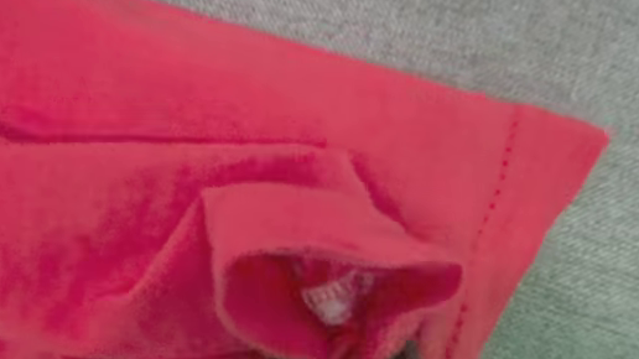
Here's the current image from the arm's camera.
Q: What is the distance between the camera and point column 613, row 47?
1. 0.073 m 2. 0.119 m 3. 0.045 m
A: 2
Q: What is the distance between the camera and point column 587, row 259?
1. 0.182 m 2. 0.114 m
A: 2
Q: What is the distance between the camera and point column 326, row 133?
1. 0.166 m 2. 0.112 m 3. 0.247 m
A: 2
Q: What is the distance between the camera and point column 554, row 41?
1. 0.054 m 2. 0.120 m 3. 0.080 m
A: 2
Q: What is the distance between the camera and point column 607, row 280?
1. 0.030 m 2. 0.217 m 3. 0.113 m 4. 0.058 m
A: 3
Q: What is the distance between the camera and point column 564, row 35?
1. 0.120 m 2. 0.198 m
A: 1
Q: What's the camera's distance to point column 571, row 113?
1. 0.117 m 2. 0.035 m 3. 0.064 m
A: 1
